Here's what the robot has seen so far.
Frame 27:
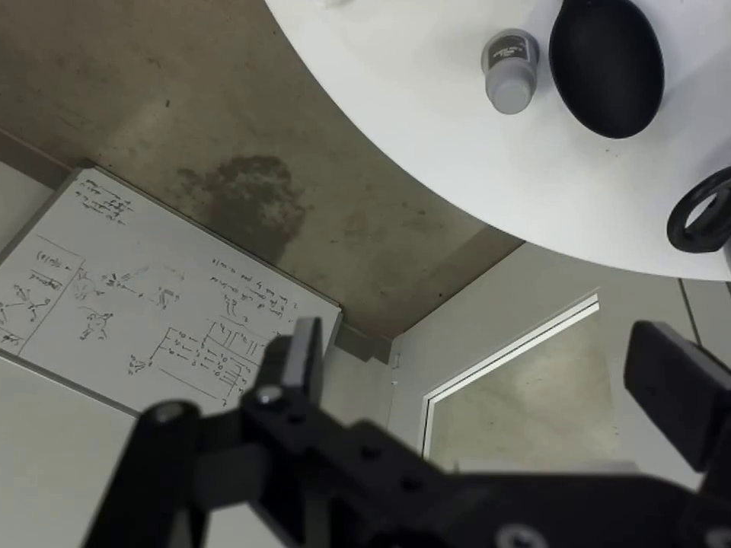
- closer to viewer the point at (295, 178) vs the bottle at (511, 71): the bottle at (511, 71)
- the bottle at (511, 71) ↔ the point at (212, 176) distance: 1.4 meters
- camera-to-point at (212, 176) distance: 1.7 meters
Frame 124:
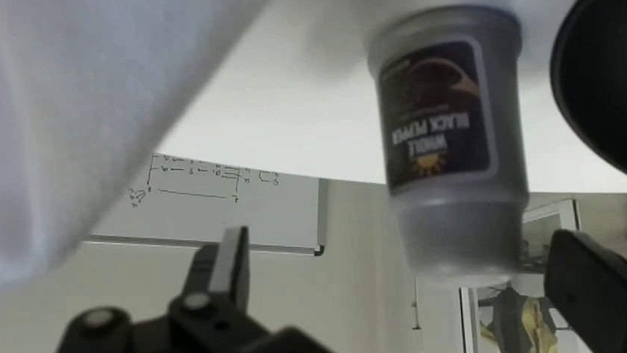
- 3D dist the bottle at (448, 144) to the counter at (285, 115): 0.1 meters
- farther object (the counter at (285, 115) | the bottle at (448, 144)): the counter
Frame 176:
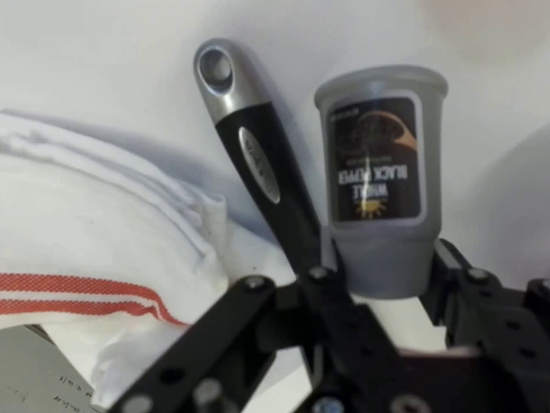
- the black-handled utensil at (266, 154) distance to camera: 0.2 meters
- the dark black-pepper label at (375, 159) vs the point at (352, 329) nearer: the point at (352, 329)
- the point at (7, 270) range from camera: 0.2 meters
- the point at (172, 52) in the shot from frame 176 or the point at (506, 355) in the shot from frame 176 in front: the point at (506, 355) in the shot from frame 176
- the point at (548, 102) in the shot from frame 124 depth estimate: 0.2 meters
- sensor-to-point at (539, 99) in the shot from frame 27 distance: 0.5 meters
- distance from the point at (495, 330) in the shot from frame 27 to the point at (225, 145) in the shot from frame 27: 0.9 meters
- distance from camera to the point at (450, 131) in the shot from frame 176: 0.2 meters
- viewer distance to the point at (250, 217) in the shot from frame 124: 1.4 meters
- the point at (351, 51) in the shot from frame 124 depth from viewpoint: 0.2 meters
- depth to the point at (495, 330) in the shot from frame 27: 1.5 meters
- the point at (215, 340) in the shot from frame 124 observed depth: 0.1 meters
